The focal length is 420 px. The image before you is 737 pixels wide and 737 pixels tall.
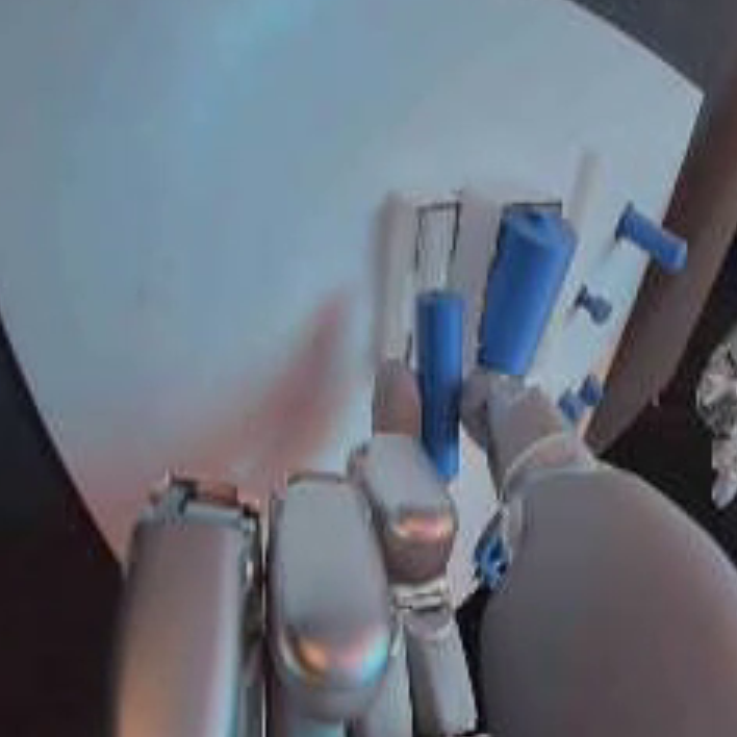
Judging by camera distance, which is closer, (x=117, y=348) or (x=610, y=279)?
(x=117, y=348)

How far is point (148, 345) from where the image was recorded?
11.5cm

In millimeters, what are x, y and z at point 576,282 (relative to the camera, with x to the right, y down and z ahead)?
(122, -47, 236)

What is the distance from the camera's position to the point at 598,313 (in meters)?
0.233

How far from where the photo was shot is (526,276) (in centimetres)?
15.7

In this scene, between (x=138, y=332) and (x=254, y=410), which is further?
(x=254, y=410)

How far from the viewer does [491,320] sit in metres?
0.174

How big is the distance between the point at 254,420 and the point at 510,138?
0.133 meters

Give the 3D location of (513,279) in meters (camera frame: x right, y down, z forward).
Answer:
(0.055, -0.030, 0.160)

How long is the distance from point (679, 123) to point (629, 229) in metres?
0.100

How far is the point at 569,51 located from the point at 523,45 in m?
0.032

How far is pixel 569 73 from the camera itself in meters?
0.165

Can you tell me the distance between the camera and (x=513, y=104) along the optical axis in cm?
15.6

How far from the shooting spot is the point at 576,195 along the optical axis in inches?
8.05

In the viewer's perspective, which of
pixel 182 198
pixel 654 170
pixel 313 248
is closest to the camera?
pixel 182 198

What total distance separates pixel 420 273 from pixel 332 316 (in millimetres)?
33

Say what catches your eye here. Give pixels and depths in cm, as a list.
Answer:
- block (523,291): 16.1 cm

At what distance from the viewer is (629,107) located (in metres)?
0.199
